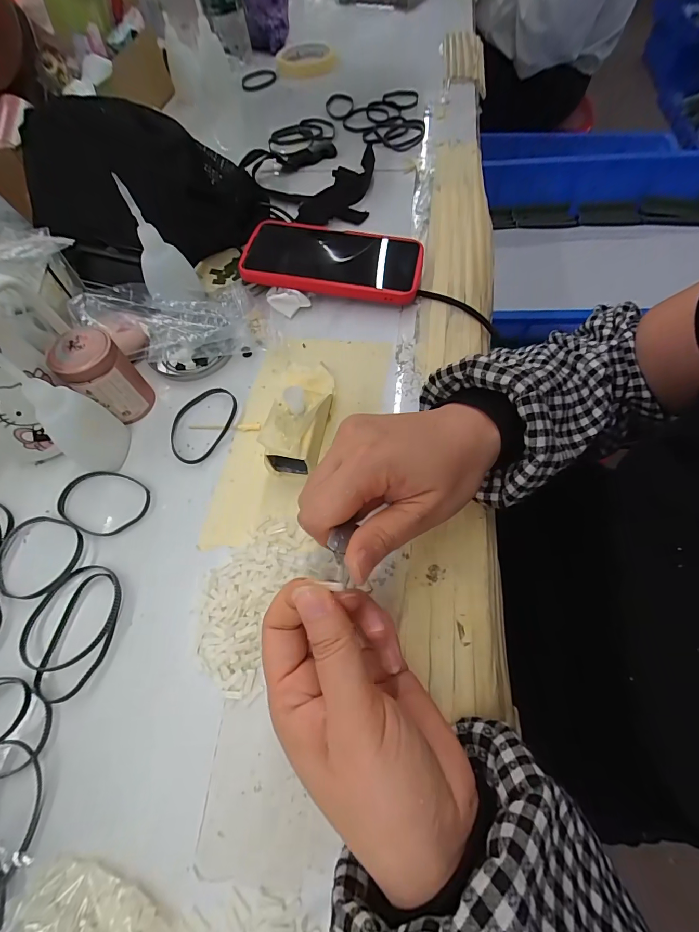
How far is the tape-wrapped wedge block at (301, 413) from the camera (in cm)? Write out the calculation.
Opposite edges: (310, 367), (283, 474)
Real size ≈ 8.2 cm
Apparent size = √((310 − 283)² + (474 − 367)²) = 110 px
Focal length ≈ 380 px
Depth = focal length × real size / apparent size = 380 × 8.2 / 110 = 28.3 cm
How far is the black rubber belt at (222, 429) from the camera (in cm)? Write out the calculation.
Opposite edges: (228, 390), (176, 458)
Real size ≈ 7.0 cm
Apparent size = √((228 − 176)² + (458 − 390)²) = 86 px
Depth = focal length × real size / apparent size = 380 × 7.0 / 86 = 30.9 cm
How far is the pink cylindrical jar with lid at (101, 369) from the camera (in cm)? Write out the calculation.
Opposite edges: (61, 335), (143, 417)
Real size ≈ 9.0 cm
Apparent size = √((143 − 61)² + (417 − 335)²) = 116 px
Depth = focal length × real size / apparent size = 380 × 9.0 / 116 = 29.5 cm
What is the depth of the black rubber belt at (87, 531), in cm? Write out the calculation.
Opposite edges: (56, 504), (151, 504)
Real size ≈ 7.0 cm
Apparent size = 151 − 56 = 95 px
Depth = focal length × real size / apparent size = 380 × 7.0 / 95 = 28.0 cm
